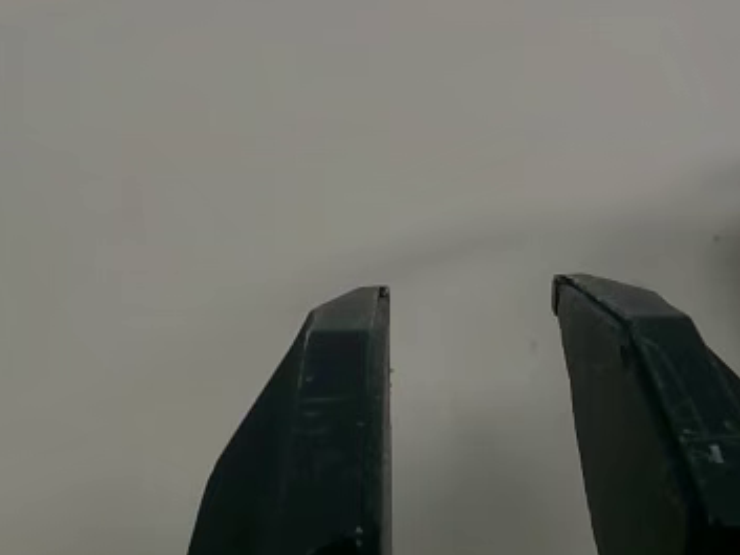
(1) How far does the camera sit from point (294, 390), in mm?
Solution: 74 millimetres
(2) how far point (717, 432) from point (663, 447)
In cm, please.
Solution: 0.5 centimetres
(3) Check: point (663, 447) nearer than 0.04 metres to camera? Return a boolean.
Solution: false
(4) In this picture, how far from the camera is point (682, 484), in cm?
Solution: 6.5 centimetres
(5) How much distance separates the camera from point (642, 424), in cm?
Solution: 7.2 centimetres
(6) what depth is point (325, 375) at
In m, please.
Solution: 0.075 metres
